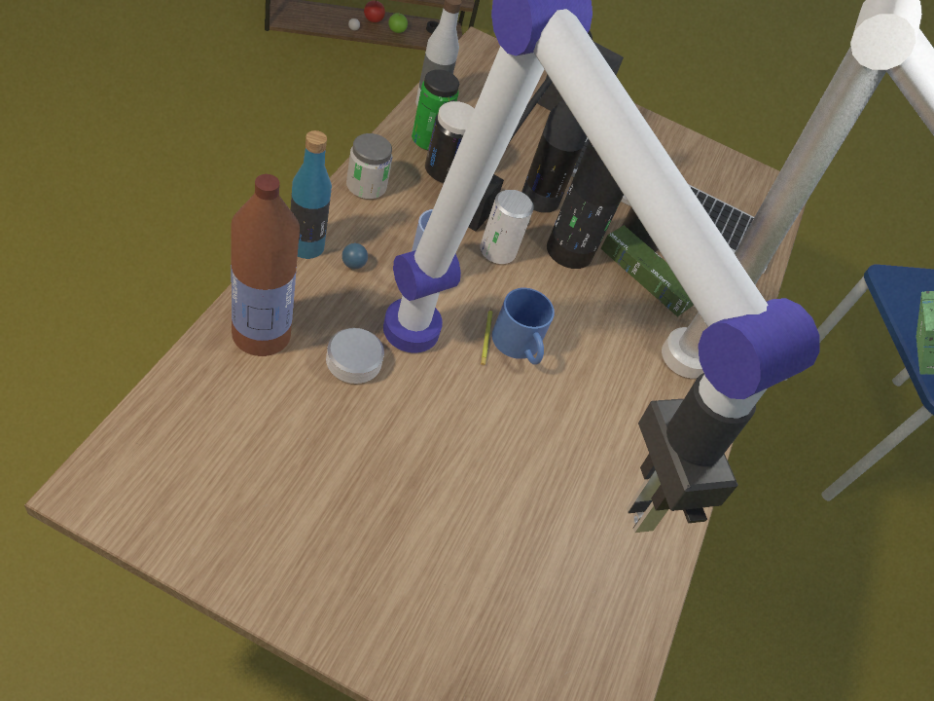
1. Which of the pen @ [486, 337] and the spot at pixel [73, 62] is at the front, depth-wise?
pen @ [486, 337]
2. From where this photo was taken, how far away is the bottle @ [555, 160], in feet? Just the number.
5.0
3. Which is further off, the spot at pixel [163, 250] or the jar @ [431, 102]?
spot at pixel [163, 250]
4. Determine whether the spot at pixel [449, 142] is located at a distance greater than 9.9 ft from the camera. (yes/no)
no
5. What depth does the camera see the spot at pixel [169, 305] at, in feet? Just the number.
7.1
